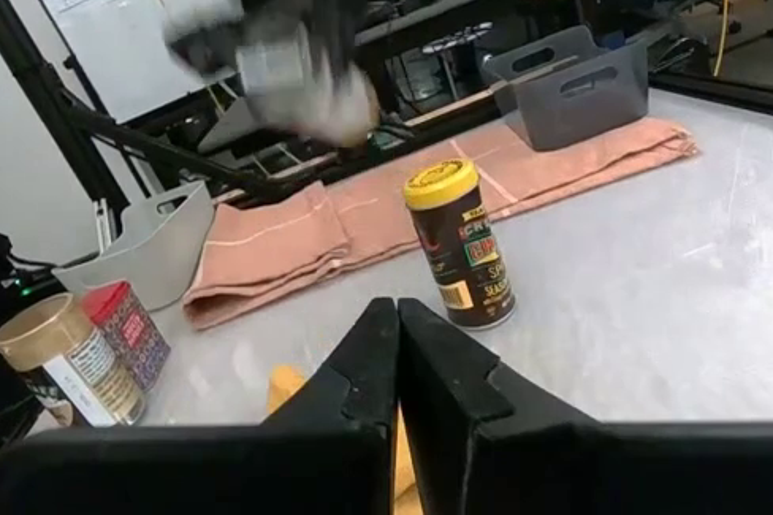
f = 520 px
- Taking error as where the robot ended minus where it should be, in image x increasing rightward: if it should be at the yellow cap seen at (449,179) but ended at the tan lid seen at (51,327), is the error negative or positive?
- negative
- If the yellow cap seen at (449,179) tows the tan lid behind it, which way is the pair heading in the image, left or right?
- right
